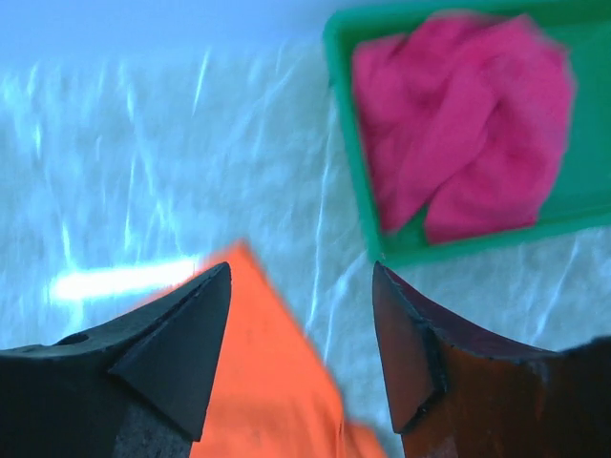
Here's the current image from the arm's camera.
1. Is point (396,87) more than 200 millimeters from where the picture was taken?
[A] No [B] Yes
B
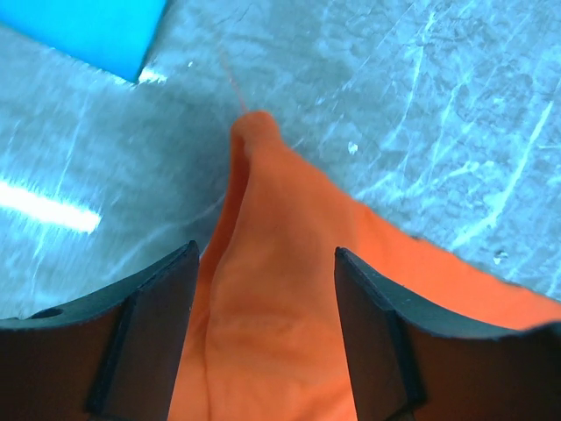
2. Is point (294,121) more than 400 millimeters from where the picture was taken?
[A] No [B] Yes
A
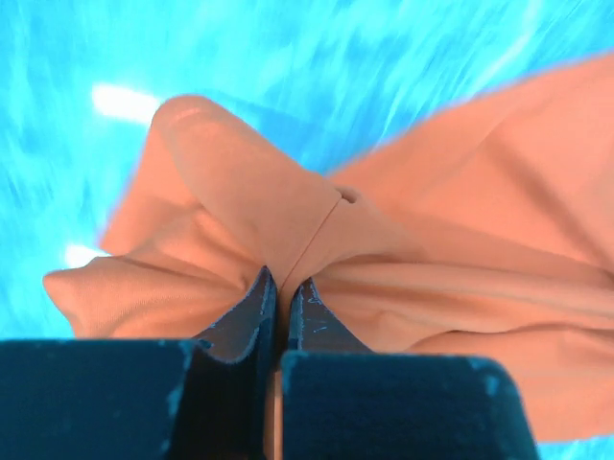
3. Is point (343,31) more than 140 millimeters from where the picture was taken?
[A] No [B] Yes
B
